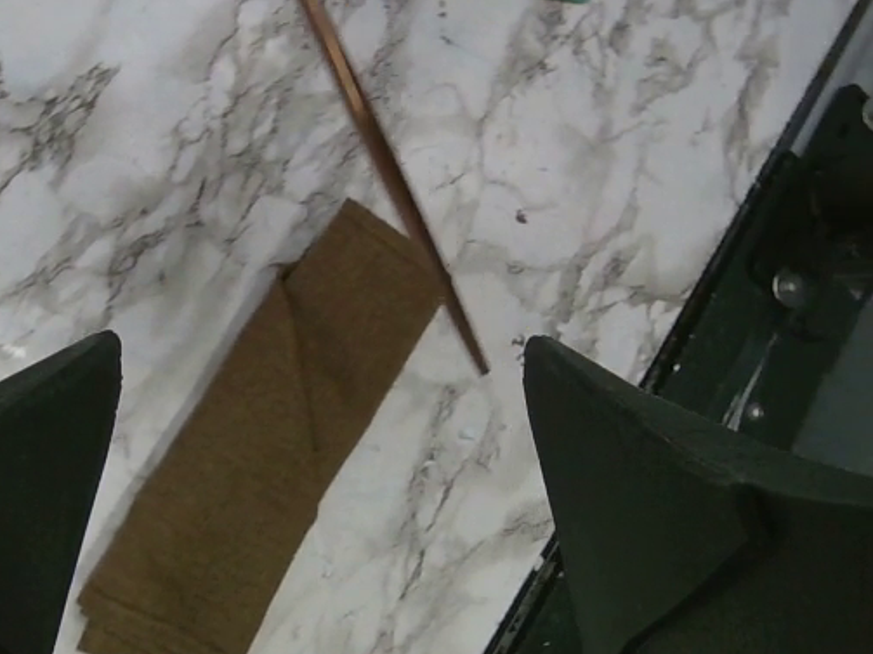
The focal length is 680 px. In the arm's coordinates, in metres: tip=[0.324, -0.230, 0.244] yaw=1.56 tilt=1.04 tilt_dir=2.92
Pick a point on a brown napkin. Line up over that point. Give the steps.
Brown napkin: pixel (177, 595)
Spot straight below the gripper: (194, 354)
Error right in the picture ≈ -0.007 m
Error up in the picture ≈ -0.115 m
Picture right, in the arm's axes = (cos(yaw), sin(yaw)) = (cos(1.56), sin(1.56)) = (0.011, 1.000)
Picture up, in the arm's axes = (-sin(yaw), cos(yaw)) = (-1.000, 0.011)
Move = error right × picture right + error up × picture up = -0.007 × (0.011, 1.000) + (-0.115) × (-1.000, 0.011) = (0.115, -0.008) m
Target = tip + move = (0.324, -0.230) + (0.115, -0.008) = (0.439, -0.238) m
Length of the move = √(0.115² + (-0.008)²) = 0.115 m
Lined up to begin with (within 0.02 m)? 0.115 ≥ 0.02, so no
